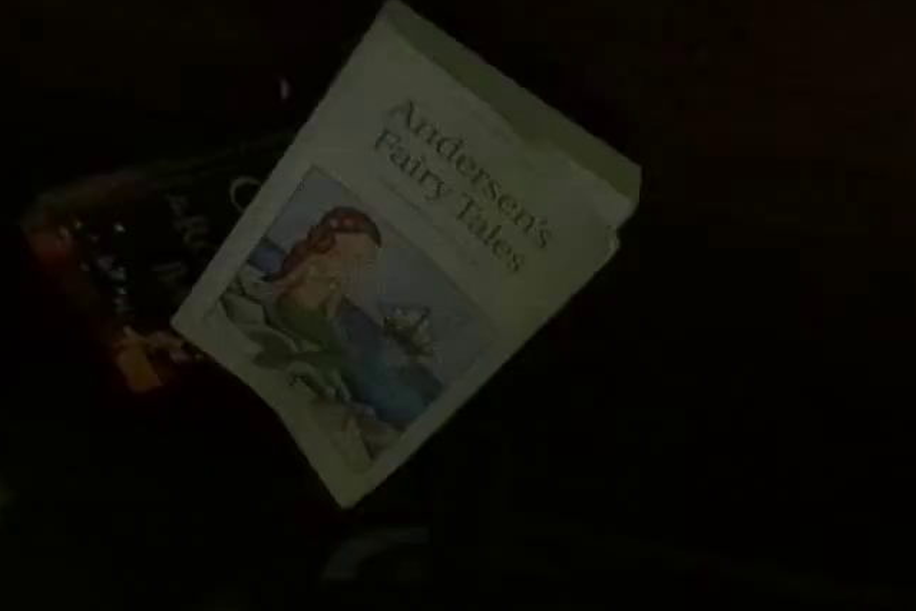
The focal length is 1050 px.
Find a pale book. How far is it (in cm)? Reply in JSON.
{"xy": [394, 257], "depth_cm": 45.8}
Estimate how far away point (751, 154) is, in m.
0.473
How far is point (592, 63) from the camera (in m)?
0.460
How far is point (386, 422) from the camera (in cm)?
51.3
